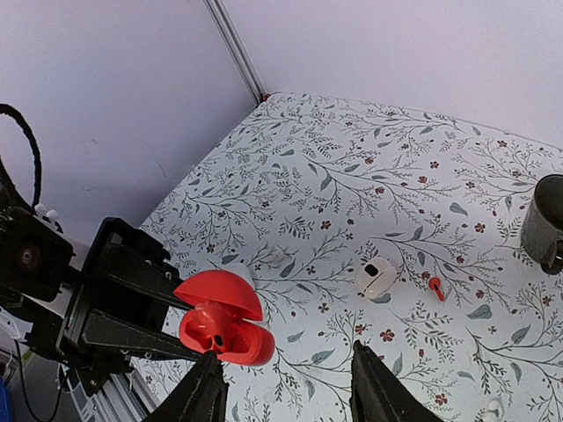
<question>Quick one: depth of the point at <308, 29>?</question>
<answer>~56.9 cm</answer>
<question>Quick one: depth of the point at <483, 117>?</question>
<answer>~45.7 cm</answer>
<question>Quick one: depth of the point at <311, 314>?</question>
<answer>~38.0 cm</answer>
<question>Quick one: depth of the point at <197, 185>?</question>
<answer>~65.9 cm</answer>
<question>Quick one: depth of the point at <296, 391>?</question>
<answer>~32.0 cm</answer>
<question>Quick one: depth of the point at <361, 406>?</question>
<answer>~8.0 cm</answer>
